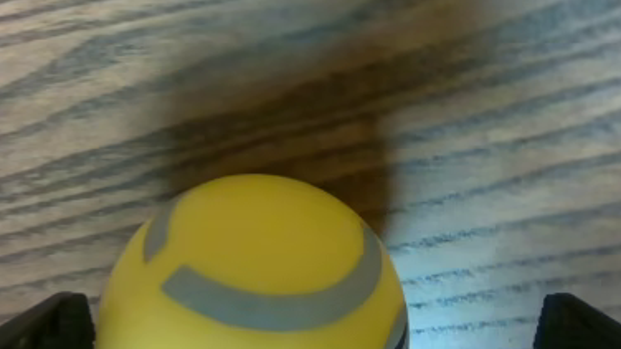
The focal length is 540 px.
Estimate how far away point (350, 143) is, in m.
0.122
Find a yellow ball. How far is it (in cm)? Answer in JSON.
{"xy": [253, 329], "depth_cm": 7.9}
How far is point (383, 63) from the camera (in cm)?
11.6
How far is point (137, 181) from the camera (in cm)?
13.4
